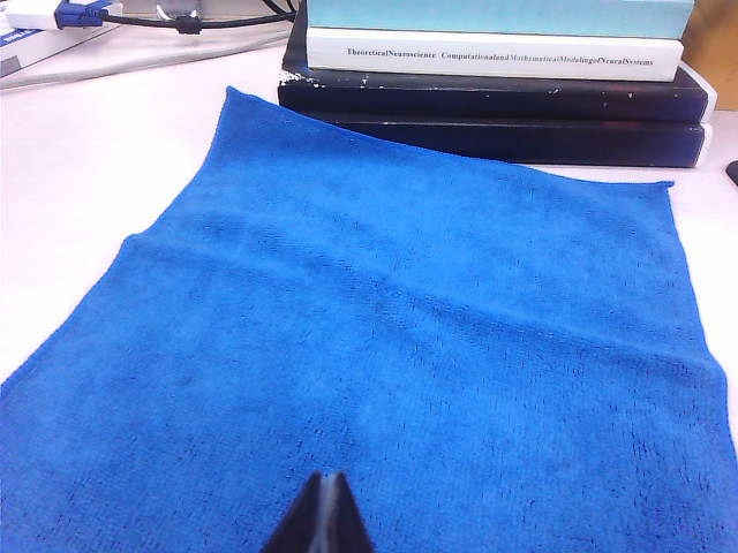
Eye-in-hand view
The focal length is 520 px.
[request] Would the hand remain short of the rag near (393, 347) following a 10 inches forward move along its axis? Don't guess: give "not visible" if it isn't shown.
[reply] no
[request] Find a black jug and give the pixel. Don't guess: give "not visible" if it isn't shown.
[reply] not visible
